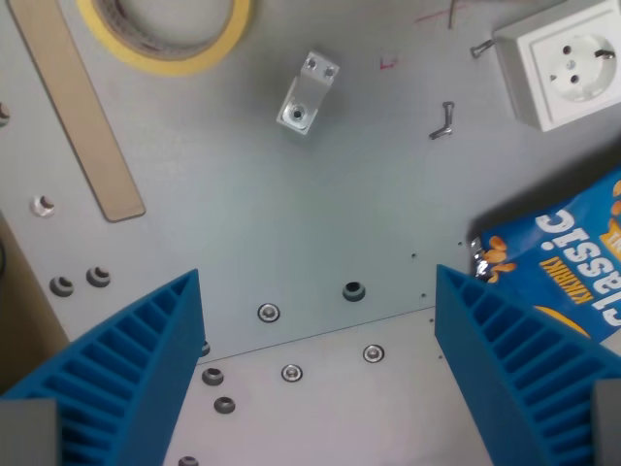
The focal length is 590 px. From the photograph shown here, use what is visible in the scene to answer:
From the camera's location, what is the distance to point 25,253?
45.0 centimetres

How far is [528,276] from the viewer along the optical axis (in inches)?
16.50

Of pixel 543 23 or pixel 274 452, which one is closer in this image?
pixel 543 23

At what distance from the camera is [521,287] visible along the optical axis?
1.392ft

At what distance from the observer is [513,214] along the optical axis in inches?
17.44

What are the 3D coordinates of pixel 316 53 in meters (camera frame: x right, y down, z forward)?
(0.003, -0.121, 0.371)

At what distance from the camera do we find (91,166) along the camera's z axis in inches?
16.64

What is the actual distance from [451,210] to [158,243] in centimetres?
22.2

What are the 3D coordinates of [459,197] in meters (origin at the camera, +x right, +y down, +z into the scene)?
(0.109, -0.036, 0.437)

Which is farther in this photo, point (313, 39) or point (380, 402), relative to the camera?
point (380, 402)

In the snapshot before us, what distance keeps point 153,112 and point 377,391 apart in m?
0.291

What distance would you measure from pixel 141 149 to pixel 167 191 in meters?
0.035

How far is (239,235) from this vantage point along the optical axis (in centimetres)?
44.6

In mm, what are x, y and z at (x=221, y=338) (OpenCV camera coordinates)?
(-74, 75, 484)

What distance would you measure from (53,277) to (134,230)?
7.7cm

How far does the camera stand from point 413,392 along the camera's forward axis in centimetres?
50.9

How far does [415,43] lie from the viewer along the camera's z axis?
391mm

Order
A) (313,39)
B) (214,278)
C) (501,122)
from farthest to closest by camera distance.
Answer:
1. (214,278)
2. (501,122)
3. (313,39)

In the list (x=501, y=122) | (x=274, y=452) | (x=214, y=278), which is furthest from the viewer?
(x=274, y=452)

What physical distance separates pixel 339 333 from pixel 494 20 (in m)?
0.258

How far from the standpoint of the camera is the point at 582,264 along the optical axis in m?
0.415

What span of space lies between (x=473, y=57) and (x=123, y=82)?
235 millimetres

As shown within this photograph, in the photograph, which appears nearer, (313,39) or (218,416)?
(313,39)
